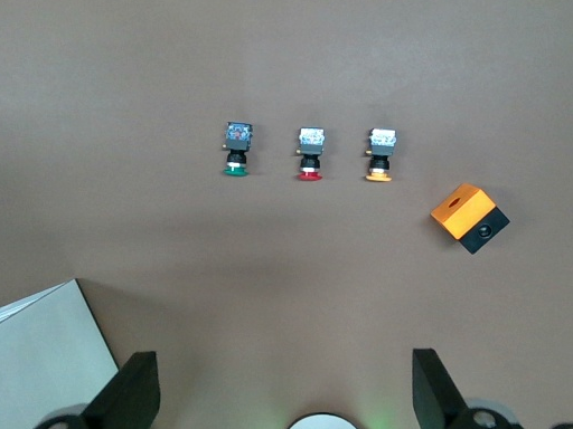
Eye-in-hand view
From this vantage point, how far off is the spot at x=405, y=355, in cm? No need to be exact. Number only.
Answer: 72
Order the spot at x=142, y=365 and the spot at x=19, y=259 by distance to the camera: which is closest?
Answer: spot at x=142, y=365
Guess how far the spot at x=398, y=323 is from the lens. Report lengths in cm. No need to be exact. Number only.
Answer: 71
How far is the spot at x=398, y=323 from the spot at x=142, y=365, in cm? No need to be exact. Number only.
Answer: 63
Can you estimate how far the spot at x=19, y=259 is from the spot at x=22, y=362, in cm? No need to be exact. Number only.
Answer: 23
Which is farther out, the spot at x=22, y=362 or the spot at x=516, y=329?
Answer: spot at x=516, y=329
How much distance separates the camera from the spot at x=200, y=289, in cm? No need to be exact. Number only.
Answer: 73
